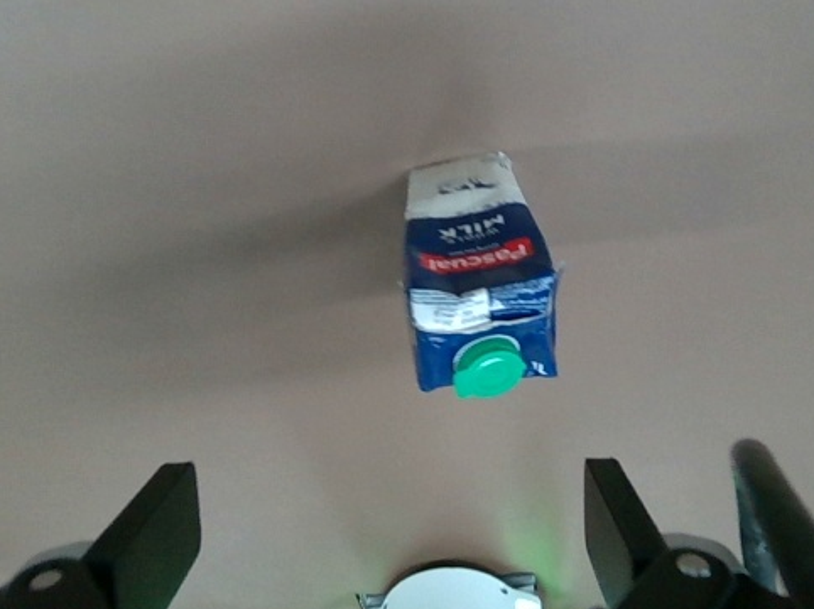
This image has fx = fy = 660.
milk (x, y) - 477,294
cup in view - nope
